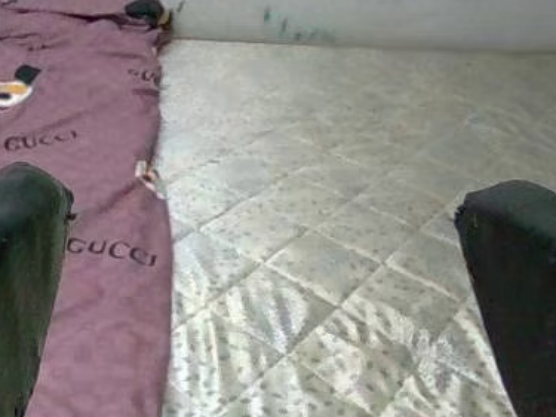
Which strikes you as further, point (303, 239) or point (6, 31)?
point (6, 31)

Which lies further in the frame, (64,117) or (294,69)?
(294,69)

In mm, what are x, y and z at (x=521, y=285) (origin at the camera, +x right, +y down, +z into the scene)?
(33, 10, 89)

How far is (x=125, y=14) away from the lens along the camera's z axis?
3.604ft

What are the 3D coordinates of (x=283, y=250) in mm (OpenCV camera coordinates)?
(6, 48, 718)

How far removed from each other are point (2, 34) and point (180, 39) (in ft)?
1.189

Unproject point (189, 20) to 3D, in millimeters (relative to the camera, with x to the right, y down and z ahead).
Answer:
(-186, -395, 1246)

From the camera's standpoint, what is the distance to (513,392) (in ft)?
0.311

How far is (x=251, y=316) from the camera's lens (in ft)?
2.041

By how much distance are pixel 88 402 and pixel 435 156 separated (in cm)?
65.7

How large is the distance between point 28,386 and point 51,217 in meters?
0.024

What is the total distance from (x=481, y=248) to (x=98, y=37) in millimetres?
1067

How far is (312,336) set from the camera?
24.14 inches

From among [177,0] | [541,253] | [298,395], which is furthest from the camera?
[177,0]

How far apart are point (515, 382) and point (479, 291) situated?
0.047 ft

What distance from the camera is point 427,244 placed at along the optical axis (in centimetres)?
76.5

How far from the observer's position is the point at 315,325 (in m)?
0.625

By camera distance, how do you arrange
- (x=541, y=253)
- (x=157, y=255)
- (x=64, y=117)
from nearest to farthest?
1. (x=541, y=253)
2. (x=157, y=255)
3. (x=64, y=117)

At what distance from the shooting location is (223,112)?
3.254 feet

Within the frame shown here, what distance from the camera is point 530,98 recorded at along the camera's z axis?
1.191 meters

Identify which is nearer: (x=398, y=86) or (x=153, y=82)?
(x=153, y=82)

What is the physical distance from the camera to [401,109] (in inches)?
42.63
